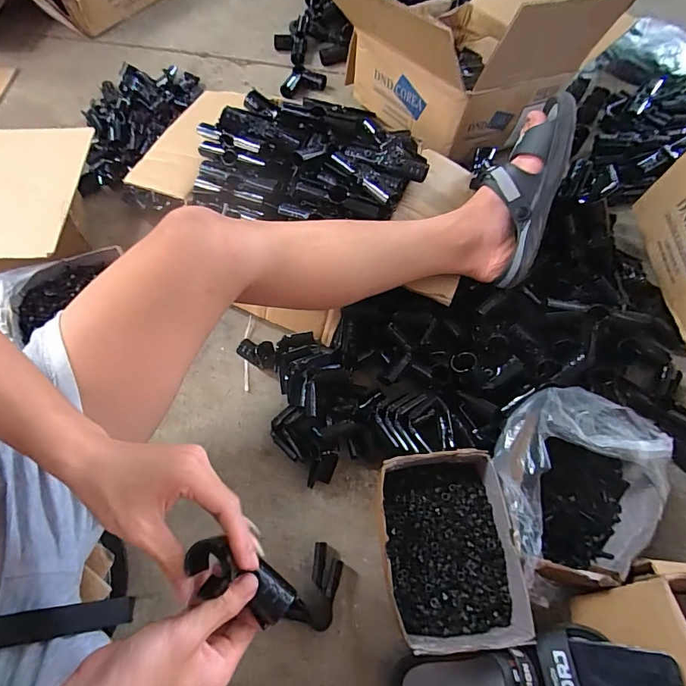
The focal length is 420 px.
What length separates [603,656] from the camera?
46.0 centimetres

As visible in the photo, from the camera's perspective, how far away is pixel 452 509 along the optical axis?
0.56 m

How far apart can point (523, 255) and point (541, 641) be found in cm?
46.0

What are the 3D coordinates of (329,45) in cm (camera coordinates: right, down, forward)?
(-3.6, -72.5, 102.8)

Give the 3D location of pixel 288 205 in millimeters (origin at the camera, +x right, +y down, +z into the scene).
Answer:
(-86, -213, 647)

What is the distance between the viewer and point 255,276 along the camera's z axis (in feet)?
1.61

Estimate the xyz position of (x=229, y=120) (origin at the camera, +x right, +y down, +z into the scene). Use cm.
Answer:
(-17.8, -34.5, 64.6)

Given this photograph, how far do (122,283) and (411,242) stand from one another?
37.6 centimetres

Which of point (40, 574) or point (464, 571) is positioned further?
point (464, 571)

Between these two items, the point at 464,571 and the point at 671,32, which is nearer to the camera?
the point at 464,571

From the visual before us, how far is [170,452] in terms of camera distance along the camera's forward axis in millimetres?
318

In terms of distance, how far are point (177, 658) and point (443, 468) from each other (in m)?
0.41

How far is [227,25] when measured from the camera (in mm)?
1065

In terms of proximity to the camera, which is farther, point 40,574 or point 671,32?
point 671,32

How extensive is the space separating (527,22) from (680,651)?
79.6 centimetres

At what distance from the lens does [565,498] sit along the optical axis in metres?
0.60

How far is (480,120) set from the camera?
758 millimetres

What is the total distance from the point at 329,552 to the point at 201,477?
34.5 centimetres

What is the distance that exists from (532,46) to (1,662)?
0.98 meters

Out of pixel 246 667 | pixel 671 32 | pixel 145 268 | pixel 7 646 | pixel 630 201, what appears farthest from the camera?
pixel 671 32

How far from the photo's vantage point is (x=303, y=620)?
20.58 inches

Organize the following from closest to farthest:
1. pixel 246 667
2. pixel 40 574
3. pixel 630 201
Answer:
pixel 40 574 < pixel 246 667 < pixel 630 201

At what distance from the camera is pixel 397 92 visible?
0.81 m
